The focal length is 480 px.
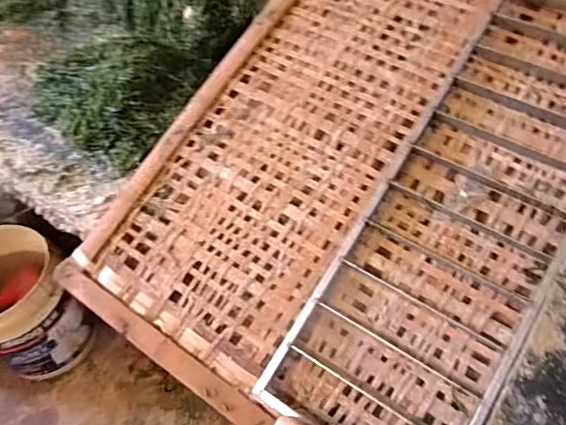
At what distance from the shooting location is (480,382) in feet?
1.768

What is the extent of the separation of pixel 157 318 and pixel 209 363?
0.105 metres

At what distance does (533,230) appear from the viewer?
1.935 feet

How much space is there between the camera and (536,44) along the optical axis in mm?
707

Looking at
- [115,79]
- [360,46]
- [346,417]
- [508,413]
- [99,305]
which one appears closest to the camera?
[508,413]

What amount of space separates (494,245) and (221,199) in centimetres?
39.5

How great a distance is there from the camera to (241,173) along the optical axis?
736 millimetres

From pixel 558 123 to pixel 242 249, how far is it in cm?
48.5

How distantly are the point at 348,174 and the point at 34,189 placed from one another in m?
0.593

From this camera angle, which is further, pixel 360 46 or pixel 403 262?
pixel 360 46

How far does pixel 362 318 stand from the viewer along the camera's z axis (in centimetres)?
60.5

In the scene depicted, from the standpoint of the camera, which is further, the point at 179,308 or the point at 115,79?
the point at 115,79

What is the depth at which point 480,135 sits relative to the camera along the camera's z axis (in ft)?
2.192

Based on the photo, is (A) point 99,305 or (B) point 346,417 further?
(A) point 99,305

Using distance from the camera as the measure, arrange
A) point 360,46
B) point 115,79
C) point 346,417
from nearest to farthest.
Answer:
point 346,417 < point 360,46 < point 115,79

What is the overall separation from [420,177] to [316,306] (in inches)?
9.41

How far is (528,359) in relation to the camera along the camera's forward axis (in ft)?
1.657

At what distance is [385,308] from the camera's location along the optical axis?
60.5 centimetres

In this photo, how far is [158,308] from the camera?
69.2 cm

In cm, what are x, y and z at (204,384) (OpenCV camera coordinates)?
(-10.2, 22.5, 62.0)

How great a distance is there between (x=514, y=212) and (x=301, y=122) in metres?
0.339

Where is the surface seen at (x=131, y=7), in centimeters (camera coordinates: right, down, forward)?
(-35.2, -48.0, 118.8)

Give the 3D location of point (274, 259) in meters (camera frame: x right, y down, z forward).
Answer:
(-0.011, 0.066, 0.666)
